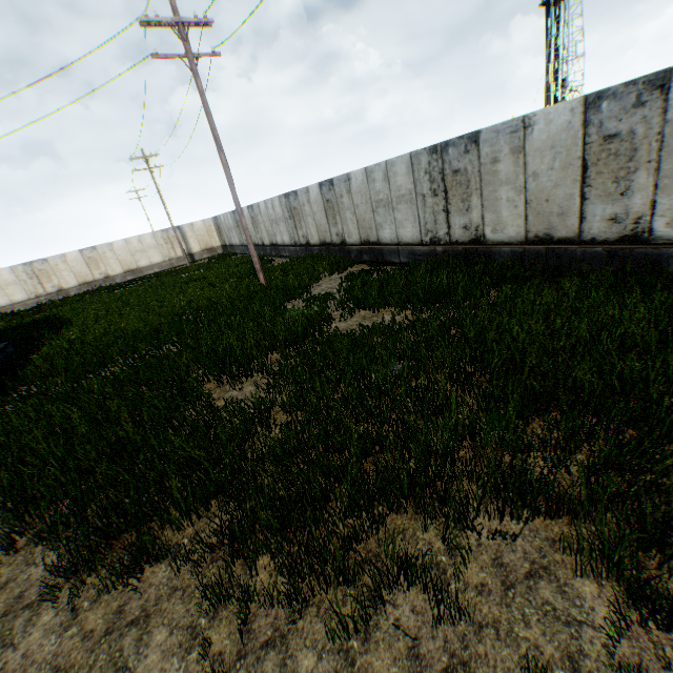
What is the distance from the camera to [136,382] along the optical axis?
7.86 metres

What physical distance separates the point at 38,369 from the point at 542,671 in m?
14.1

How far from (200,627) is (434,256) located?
1039 centimetres

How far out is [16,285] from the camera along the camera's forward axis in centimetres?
2806

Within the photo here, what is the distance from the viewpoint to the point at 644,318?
518 centimetres

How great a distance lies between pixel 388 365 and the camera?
5938 millimetres

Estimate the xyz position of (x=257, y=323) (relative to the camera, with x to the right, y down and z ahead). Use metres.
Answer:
(-2.30, -0.38, 9.73)

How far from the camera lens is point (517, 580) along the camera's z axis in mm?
2754

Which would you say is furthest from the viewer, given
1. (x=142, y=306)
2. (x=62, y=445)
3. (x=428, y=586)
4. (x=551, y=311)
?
(x=142, y=306)

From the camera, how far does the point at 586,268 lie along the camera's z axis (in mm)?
7785

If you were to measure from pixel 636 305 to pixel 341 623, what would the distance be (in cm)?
633

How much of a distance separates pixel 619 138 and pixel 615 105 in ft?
1.92

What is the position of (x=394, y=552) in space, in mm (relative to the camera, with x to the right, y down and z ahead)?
(512, 1896, 2953)

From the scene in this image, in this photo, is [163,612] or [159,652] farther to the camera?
[163,612]

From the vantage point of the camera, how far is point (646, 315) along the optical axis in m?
5.17

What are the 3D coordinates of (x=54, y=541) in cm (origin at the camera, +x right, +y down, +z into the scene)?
(-327, 237, 390)

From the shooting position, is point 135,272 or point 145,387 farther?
point 135,272

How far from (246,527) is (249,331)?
610cm

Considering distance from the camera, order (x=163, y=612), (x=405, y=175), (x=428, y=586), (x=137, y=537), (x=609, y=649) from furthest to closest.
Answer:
(x=405, y=175), (x=137, y=537), (x=163, y=612), (x=428, y=586), (x=609, y=649)

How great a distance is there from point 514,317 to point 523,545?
14.3ft

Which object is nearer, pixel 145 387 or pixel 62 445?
pixel 62 445

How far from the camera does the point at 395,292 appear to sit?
9.31 meters

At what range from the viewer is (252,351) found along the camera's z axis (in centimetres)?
787
